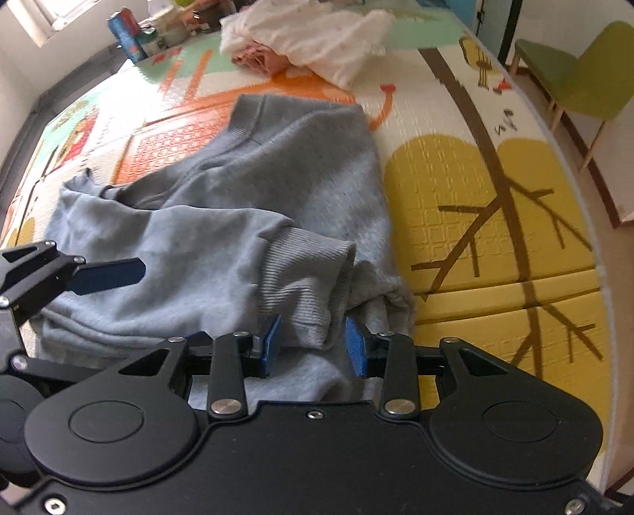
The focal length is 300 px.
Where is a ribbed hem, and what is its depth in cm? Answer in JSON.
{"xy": [307, 269], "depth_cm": 21.0}
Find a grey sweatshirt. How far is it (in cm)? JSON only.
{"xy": [230, 258], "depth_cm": 25.3}
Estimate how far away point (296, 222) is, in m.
0.268
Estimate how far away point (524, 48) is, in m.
0.815
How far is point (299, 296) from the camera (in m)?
0.207
